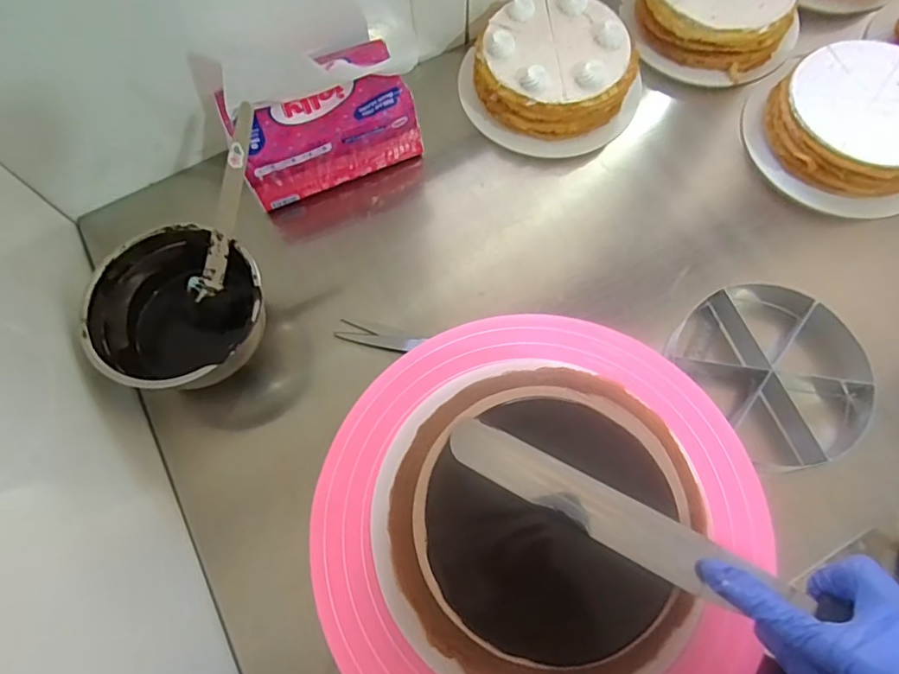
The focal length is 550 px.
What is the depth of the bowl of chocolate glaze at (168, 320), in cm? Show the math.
Edges: (81, 306), (264, 306)
Actual size ≈ 17.3 cm
Size in pixels = 264 - 81 = 183 px
Depth = focal length * actual size / size in pixels = 550 * 17.3 / 183 = 52.0 cm
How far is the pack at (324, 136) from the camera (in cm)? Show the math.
Edges: (248, 159), (413, 96)
Actual size ≈ 19.0 cm
Size in pixels = sqrt((413 - 248)^2 + (159 - 96)^2) = 177 px
Depth = focal length * actual size / size in pixels = 550 * 19.0 / 177 = 59.0 cm
